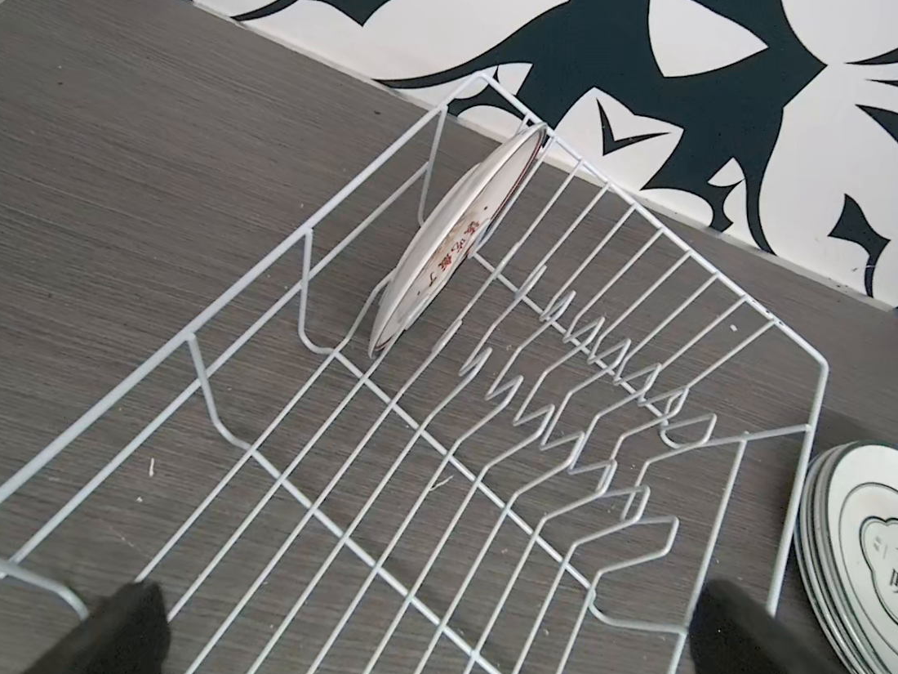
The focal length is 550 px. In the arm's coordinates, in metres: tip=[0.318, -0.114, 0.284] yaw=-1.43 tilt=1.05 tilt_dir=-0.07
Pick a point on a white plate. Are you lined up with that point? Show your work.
White plate: pixel (443, 241)
Spot straight below the gripper: (260, 645)
Gap right in the image: about 0.054 m
Gap up in the image: about 0.166 m
Image right, in the arm's axes = (cos(yaw), sin(yaw)) = (cos(-1.43), sin(-1.43)) = (0.140, -0.990)
Image up, in the arm's axes = (-sin(yaw), cos(yaw)) = (0.990, 0.140)
Move = gap right * image right + gap up * image up = 0.054 * (0.140, -0.990) + 0.166 * (0.990, 0.140) = (0.172, -0.030) m
Goal = tip + move = (0.318, -0.114) + (0.172, -0.030) = (0.490, -0.144) m
Distance to move = sqrt(0.172^2 + (-0.030)^2) = 0.175 m
Lined up (within 0.02 m)? 0.175 >= 0.02, so no
